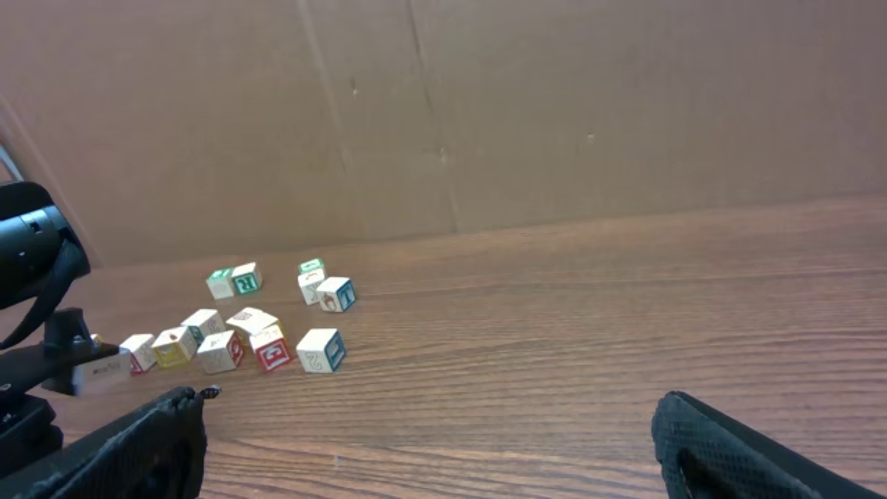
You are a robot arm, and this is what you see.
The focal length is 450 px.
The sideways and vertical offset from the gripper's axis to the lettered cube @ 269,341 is 6.6 inches to the left and 7.7 inches down.
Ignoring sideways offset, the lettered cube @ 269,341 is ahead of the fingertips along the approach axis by 11.3 inches.
